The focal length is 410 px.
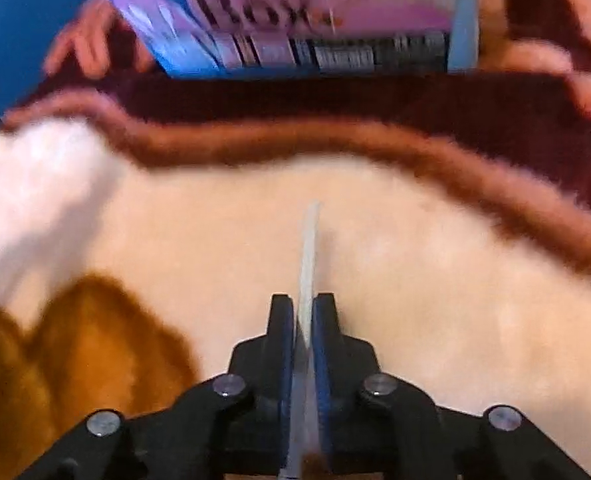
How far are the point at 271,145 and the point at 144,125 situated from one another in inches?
3.27

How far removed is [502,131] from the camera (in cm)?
13.9

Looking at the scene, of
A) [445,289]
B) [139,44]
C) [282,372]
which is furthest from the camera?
[139,44]

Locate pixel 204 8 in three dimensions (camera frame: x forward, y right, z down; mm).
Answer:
(153, -40, -100)

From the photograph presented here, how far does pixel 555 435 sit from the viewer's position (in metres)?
0.092

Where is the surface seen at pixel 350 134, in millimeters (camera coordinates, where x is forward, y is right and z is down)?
(160, 22, -42)

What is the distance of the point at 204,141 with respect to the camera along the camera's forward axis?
18.3cm

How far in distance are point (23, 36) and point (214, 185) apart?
0.643 meters

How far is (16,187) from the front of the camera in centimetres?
23.1

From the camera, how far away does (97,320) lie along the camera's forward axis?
0.526 ft

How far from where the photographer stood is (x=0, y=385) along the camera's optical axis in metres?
0.162

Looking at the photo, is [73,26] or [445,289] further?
[73,26]

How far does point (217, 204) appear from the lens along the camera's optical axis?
0.541 ft

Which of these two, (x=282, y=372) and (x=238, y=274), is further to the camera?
(x=238, y=274)

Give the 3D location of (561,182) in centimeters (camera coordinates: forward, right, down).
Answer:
(12.3, 9.5, -1.9)

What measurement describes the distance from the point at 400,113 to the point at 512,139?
47 mm

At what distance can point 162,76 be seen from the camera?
0.224 meters

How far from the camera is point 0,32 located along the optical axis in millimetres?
486

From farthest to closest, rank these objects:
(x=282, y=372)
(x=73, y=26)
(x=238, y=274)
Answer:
(x=73, y=26) → (x=238, y=274) → (x=282, y=372)

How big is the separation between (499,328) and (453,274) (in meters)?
0.023

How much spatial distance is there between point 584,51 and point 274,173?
17.7 cm

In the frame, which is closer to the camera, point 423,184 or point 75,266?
point 423,184

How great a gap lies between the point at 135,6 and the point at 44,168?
4.83 inches
